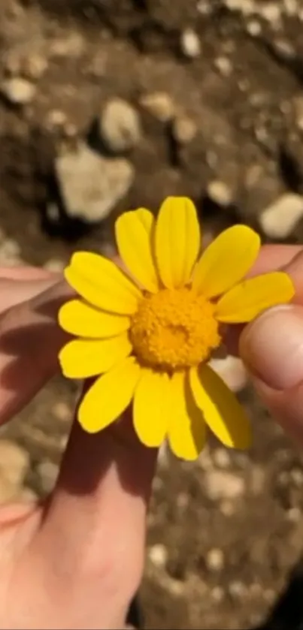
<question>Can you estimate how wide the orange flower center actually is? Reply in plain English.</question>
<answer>The breadth of the orange flower center is about 0.6 in.</answer>
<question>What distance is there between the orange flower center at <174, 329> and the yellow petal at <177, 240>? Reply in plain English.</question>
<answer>In the real scene, the orange flower center at <174, 329> and the yellow petal at <177, 240> are separated by 0.6 in, point to point.</answer>
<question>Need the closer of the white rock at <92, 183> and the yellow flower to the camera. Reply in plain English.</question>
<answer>Comparing the white rock at <92, 183> with the yellow flower, the nearer to the camera is the yellow flower.</answer>
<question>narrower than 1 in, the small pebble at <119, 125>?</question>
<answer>yes</answer>
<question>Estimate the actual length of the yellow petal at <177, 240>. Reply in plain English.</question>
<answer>The actual length of the yellow petal at <177, 240> is close to 0.6 in.</answer>
